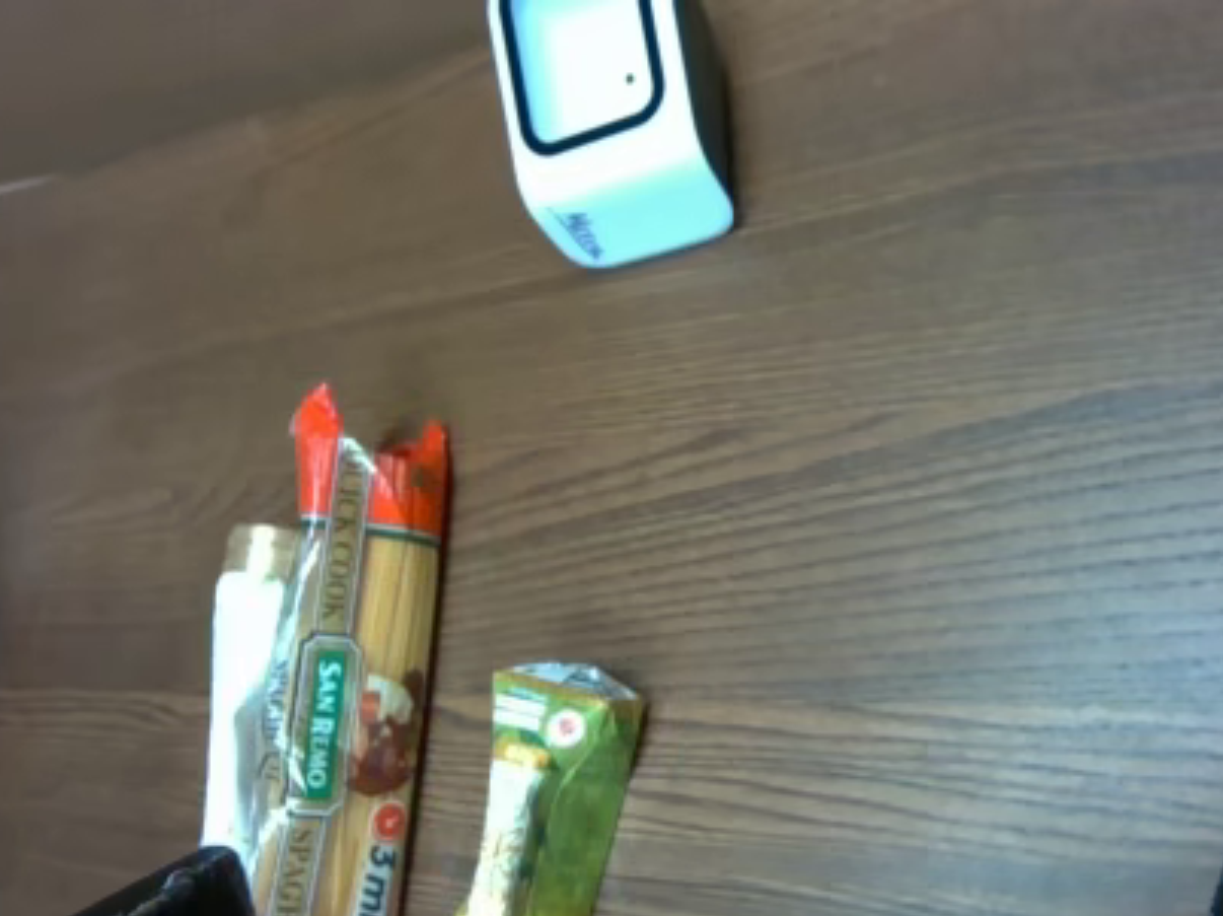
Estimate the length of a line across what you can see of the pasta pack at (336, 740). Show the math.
Physical size ≈ 10.2 cm
Edges: (213, 728), (419, 748)
Size in pixels = √((419 − 213)² + (748 − 728)²) = 207 px
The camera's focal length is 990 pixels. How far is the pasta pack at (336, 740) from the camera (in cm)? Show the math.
Depth = focal length × physical size / size in pixels = 990 × 10.2 / 207 = 48.8 cm
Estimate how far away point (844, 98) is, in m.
0.46
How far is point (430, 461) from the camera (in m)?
0.49
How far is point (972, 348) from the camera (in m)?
0.40
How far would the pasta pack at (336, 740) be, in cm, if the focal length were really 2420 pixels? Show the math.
Depth = focal length × physical size / size in pixels = 2420 × 10.2 / 207 = 119.2 cm
